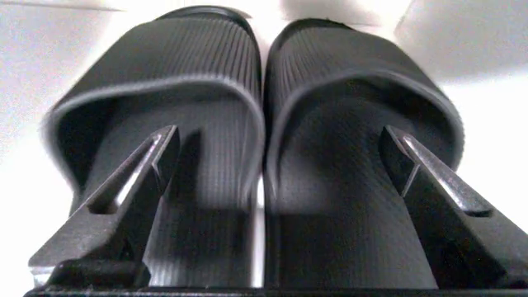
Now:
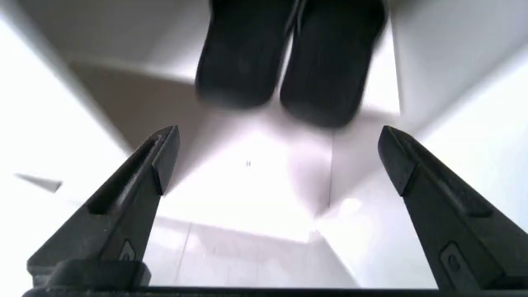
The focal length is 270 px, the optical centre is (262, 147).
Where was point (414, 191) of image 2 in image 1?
on the gripper
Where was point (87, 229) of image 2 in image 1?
on the gripper
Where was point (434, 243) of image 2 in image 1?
on the gripper
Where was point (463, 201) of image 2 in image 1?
on the gripper
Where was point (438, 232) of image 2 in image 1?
on the gripper
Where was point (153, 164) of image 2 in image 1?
on the gripper
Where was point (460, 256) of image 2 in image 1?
on the gripper
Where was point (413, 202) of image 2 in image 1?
on the gripper
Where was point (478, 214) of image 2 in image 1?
on the gripper
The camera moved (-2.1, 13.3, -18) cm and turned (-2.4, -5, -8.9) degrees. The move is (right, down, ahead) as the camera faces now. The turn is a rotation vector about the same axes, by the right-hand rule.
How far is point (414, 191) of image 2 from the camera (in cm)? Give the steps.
Same point in image 1: it moves with the camera, so can't triangulate
Estimated depth ~ 10.0 cm
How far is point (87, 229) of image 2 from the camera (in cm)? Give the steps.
Same point in image 1: it moves with the camera, so can't triangulate
Estimated depth ~ 6.9 cm
